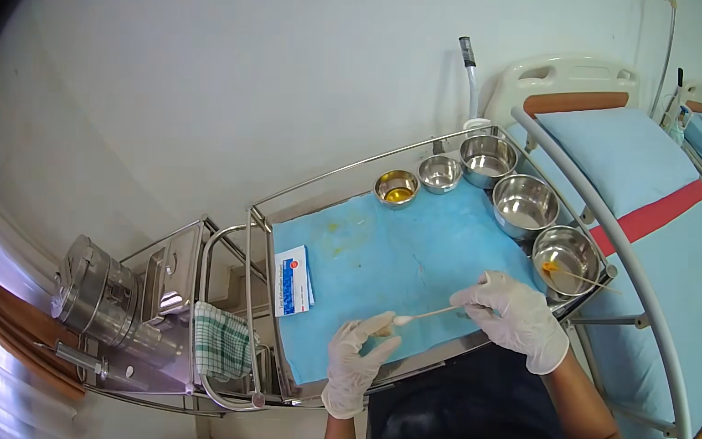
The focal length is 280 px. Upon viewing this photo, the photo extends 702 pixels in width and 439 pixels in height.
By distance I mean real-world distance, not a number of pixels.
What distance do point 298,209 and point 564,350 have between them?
564mm

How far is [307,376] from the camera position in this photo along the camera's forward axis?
0.380 m

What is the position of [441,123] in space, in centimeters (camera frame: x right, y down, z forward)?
(32.2, -35.4, 93.7)

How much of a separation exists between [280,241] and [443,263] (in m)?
0.320

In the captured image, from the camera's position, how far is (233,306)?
4.776ft

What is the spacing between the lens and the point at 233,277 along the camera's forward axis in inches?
57.43

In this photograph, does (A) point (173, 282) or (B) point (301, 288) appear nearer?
(B) point (301, 288)

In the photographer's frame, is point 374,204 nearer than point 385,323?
No

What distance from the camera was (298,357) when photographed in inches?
15.84

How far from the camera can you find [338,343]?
327 millimetres

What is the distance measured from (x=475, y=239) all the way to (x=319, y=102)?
841 millimetres

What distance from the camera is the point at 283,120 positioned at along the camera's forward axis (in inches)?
42.82

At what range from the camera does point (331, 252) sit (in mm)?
506

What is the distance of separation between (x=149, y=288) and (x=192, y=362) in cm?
33.4

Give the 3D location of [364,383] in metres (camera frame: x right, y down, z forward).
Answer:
(0.013, 0.211, 0.317)

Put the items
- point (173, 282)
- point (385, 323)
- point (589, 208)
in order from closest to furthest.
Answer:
point (385, 323)
point (589, 208)
point (173, 282)

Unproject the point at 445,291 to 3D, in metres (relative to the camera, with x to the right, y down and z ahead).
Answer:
(0.144, 0.110, 0.402)

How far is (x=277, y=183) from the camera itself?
1.160 metres

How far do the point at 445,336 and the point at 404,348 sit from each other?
0.206 ft

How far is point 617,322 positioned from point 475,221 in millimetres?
408

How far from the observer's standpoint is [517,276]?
1.240ft

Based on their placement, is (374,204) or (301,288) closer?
(301,288)

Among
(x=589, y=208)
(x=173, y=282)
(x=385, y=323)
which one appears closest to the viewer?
(x=385, y=323)
